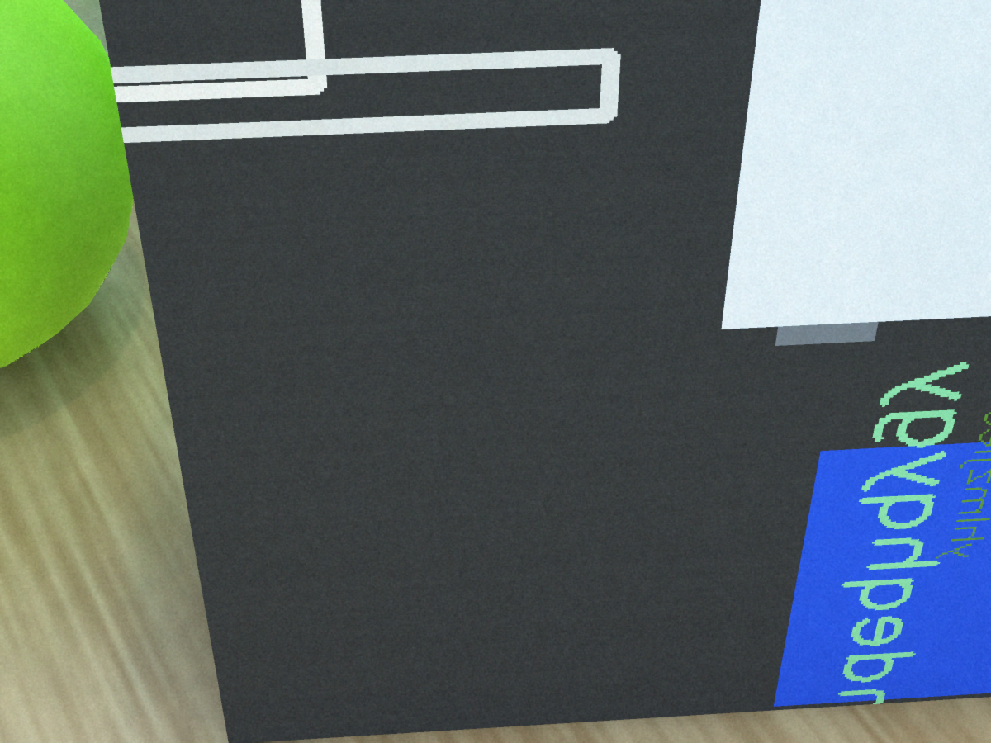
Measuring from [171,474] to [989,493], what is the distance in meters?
0.137

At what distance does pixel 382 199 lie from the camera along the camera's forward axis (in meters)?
0.179

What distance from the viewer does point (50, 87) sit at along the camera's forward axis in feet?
0.874

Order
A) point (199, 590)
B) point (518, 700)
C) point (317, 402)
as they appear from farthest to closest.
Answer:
point (199, 590) → point (518, 700) → point (317, 402)

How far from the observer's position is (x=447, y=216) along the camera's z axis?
0.595ft

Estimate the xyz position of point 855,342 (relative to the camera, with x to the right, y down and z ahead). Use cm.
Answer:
(4.3, -0.4, 19.8)

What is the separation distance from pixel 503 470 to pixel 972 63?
7.5cm

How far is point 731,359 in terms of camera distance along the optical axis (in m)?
0.199

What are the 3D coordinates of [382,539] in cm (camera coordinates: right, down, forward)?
(-1.5, 2.2, 21.5)

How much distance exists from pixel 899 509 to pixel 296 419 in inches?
3.17

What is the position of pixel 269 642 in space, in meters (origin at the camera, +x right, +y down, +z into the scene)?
(-0.031, 0.037, 0.227)

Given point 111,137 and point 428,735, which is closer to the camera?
point 428,735

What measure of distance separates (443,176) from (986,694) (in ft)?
0.412

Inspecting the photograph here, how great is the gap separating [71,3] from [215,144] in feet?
0.708

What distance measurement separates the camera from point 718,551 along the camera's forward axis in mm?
221

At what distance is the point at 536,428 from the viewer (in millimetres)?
204

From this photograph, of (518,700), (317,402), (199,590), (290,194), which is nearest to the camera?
(290,194)

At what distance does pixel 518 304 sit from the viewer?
0.625 feet

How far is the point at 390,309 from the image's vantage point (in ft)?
0.622

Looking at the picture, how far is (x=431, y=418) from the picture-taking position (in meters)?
0.201

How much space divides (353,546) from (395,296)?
0.042m

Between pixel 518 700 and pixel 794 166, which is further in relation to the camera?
pixel 518 700
